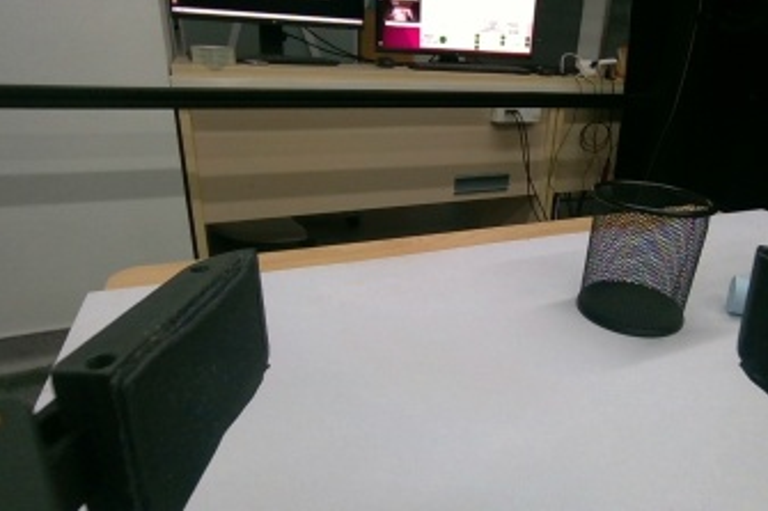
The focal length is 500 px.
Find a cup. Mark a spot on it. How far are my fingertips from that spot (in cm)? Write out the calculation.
Where the fingertips would meet: pixel (493, 264), depth ~ 11.2 cm
Cup: pixel (652, 218), depth ~ 33.3 cm
Forward = object depth - fingertip depth = 33.3 - 11.2 = 22.1 cm
Right of the fingertips ~ 12.8 cm
Down from the fingertips ~ -1.7 cm
Distance = sqrt(forward**2 + right**2 + down**2) = sqrt(22.1**2 + 12.8**2 + (-1.7)**2) = 25.6 cm
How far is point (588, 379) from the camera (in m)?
0.312
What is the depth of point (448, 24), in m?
1.786
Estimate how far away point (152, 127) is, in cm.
122.2
